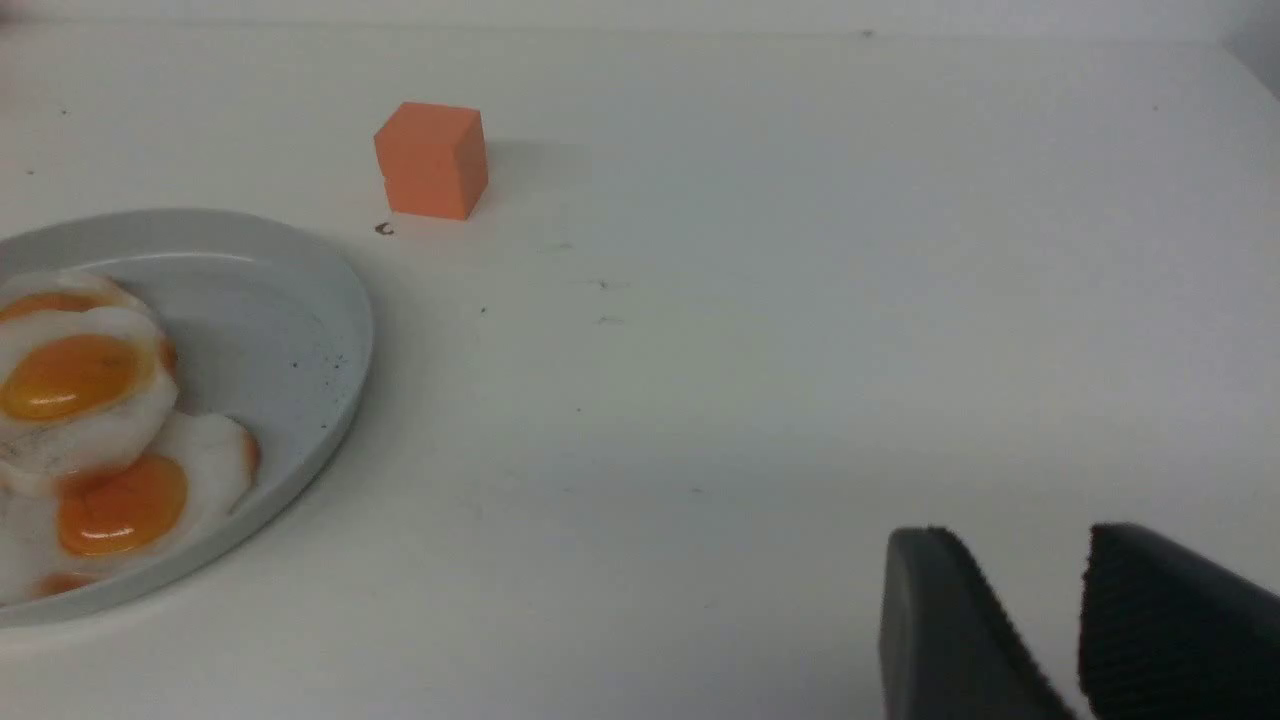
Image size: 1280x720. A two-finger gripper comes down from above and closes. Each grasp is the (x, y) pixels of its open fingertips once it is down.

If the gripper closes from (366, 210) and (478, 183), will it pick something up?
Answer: No

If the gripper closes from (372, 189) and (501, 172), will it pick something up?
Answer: Yes

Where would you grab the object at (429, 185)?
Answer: [[376, 170], [501, 187]]

